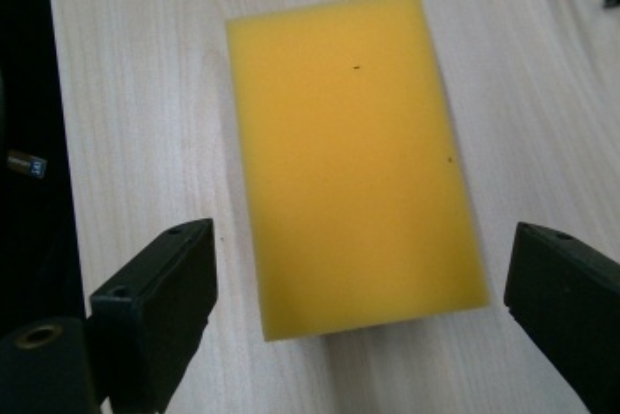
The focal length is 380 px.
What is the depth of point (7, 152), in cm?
27.2
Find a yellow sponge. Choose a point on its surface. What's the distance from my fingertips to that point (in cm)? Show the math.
Where the fingertips would meet: pixel (353, 233), depth ~ 11.2 cm
Yellow sponge: pixel (367, 254), depth ~ 11.8 cm
Ahead = object depth - fingertip depth = 11.8 - 11.2 = 0.6 cm
Right of the fingertips ~ 0.5 cm
Down from the fingertips ~ 0.7 cm
Total distance = sqrt(ahead**2 + right**2 + down**2) = sqrt(0.6**2 + 0.5**2 + 0.7**2) = 1.0 cm
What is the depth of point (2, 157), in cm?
26.4
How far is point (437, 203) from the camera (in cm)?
12.0
